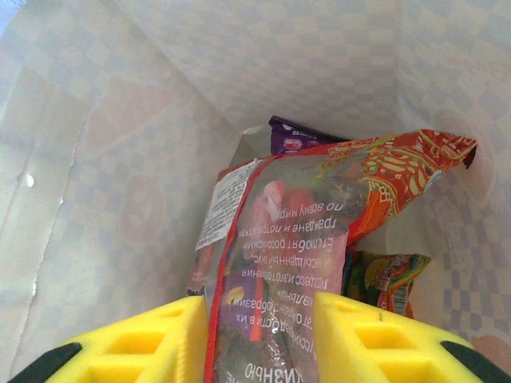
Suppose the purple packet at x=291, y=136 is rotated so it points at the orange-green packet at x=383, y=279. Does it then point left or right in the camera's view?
right
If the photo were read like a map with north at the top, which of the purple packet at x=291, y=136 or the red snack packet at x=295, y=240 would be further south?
the red snack packet
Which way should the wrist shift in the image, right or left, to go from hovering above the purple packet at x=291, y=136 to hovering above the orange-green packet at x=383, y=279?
right
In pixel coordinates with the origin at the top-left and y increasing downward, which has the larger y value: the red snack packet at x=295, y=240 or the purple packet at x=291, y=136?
the red snack packet
